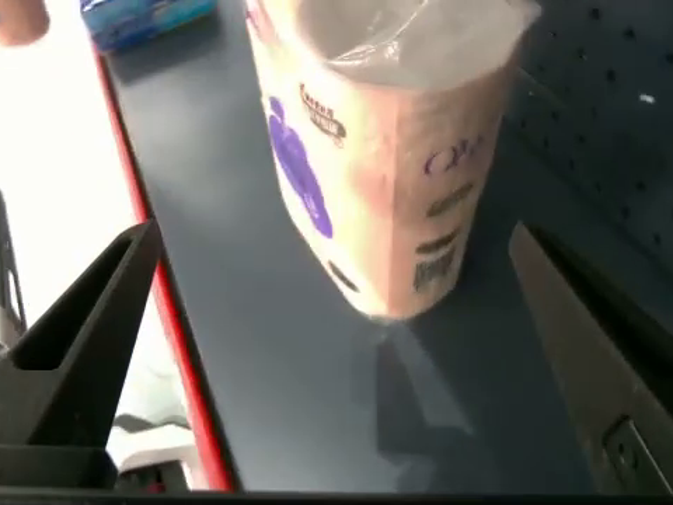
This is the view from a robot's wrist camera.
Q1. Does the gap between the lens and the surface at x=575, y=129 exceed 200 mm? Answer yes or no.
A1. Yes.

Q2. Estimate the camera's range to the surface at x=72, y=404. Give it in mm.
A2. 75 mm.

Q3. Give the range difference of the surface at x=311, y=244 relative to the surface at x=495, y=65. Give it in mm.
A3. 166 mm.

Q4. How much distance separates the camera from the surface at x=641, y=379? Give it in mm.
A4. 79 mm.

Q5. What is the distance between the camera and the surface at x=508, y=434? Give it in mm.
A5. 259 mm.

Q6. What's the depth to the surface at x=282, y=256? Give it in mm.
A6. 336 mm.

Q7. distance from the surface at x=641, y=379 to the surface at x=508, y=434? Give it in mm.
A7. 201 mm.

